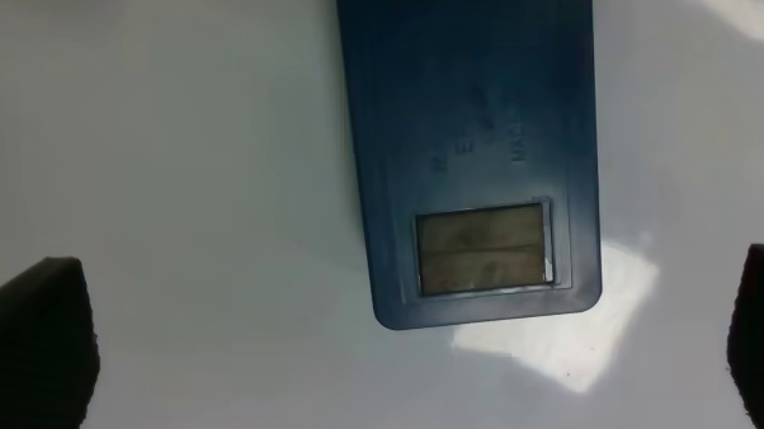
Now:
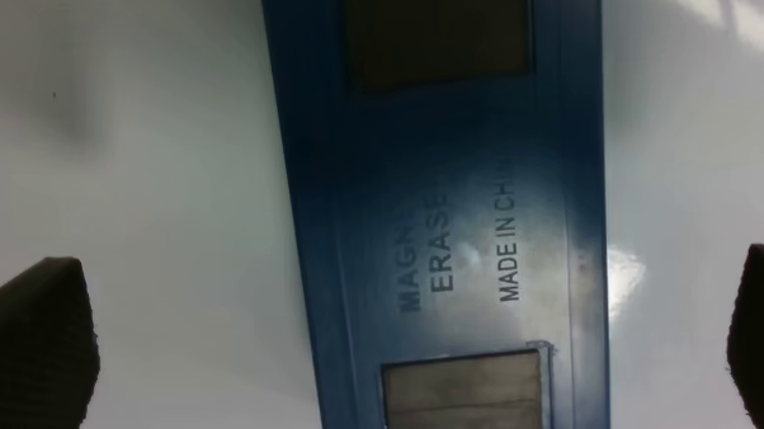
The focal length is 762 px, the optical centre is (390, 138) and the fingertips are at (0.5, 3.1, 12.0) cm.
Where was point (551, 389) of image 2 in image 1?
[552, 235]
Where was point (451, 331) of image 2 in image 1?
[471, 188]
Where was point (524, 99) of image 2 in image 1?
[529, 1]
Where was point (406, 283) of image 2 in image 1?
[436, 147]
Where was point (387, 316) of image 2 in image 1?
[421, 174]
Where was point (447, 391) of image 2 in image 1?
[468, 237]
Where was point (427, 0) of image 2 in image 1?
out of view
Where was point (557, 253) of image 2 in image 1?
[556, 124]
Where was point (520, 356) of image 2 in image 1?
[527, 208]
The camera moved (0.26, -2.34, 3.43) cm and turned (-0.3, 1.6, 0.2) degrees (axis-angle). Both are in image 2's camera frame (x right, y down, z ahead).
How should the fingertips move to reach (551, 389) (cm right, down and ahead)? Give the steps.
Match in image 1: (552, 235)
Lens distortion: small
Without the rotation = (552, 235) rotated by (0.3, -1.6, -0.2) degrees = (530, 230)
Disparity in y = 230 - 389 = -159 px
Pixels from centre = 230 - 138 = 92 px
Depth = (focal length × move down - pixels from centre × move ahead) / disparity = (762 × (-2.34) - 92 × 3.43) / (-159) = (-1783.08 - 315.56) / (-159) = -2098.64 / (-159) = 13.2 cm
Right of the camera = (x - centre x) × depth / focal length = (551 - 390) × 13.2 / 762 = 2.8 cm
Down from the camera = (y - centre y) × depth / focal length = (389 - 138) × 13.2 / 762 = 4.3 cm
Offset = (right, down, depth) - fingertips = (2.8, 4.3, 13.2) - (0.5, 3.1, 12.0) = (2.3, 1.2, 1.2) cm
Would the fingertips close on that exact spot? maybe
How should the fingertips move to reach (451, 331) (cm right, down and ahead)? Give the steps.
Match in image 1: (471, 188)
Lens distortion: small
Without the rotation = (471, 188) rotated by (0.3, -1.6, -0.2) degrees = (450, 184)
Disparity in y = 184 - 331 = -147 px
Pixels from centre = 184 - 138 = 46 px
Depth = (focal length × move down - pixels from centre × move ahead) / disparity = (762 × (-2.34) - 46 × 3.43) / (-147) = (-1783.08 - 157.78) / (-147) = -1940.86 / (-147) = 13.2 cm
Right of the camera = (x - centre x) × depth / focal length = (451 - 390) × 13.2 / 762 = 1.1 cm
Down from the camera = (y - centre y) × depth / focal length = (331 - 138) × 13.2 / 762 = 3.3 cm
Offset = (right, down, depth) - fingertips = (1.1, 3.3, 13.2) - (0.5, 3.1, 12.0) = (0.6, 0.2, 1.2) cm
Would the fingertips close on that exact spot? maybe
